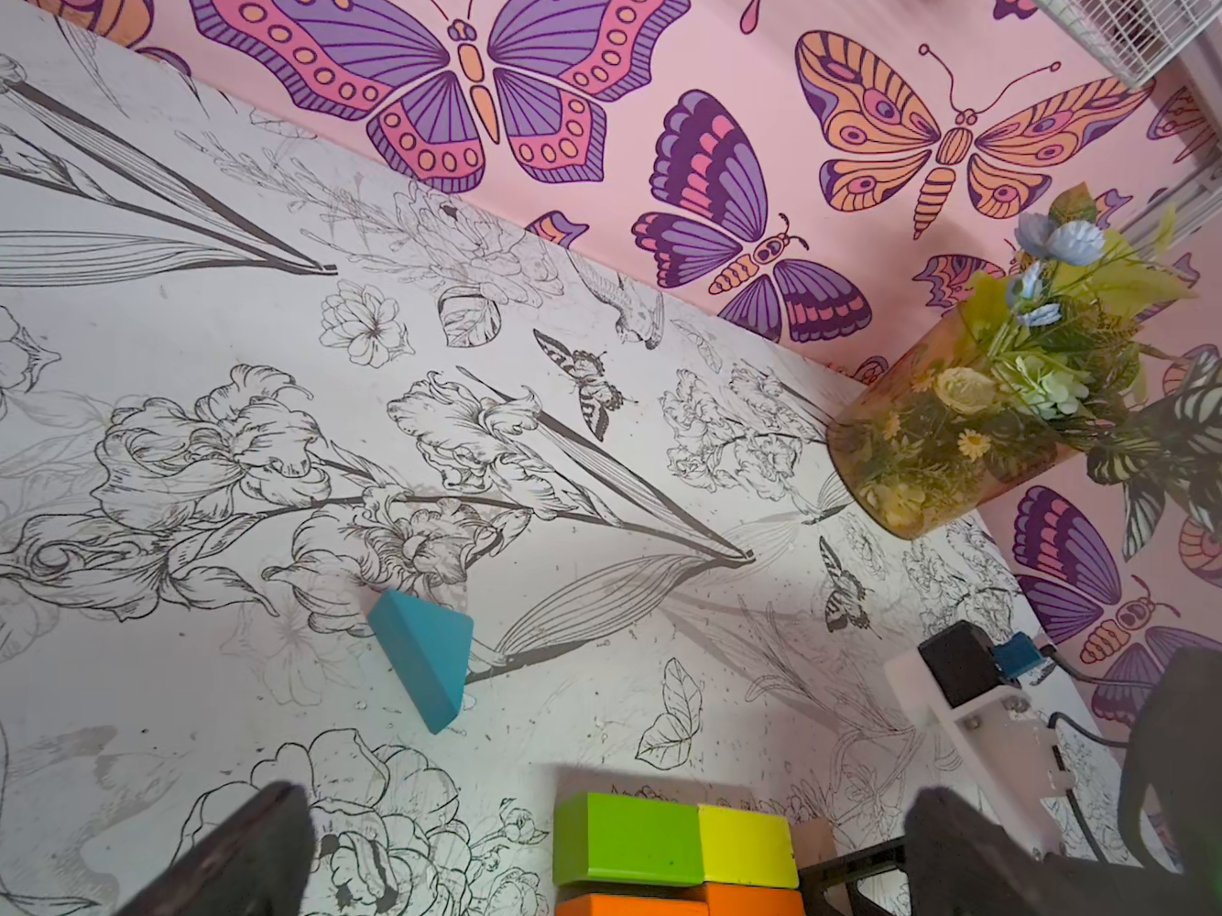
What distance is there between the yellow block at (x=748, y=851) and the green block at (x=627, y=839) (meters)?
It comes to 0.070 m.
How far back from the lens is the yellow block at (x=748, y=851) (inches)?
The yellow block at (x=748, y=851) sits about 11.6 in away.
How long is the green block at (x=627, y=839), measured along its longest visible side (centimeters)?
Best guess, 6.6 cm.
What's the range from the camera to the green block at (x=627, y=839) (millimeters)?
The green block at (x=627, y=839) sits about 263 mm away.
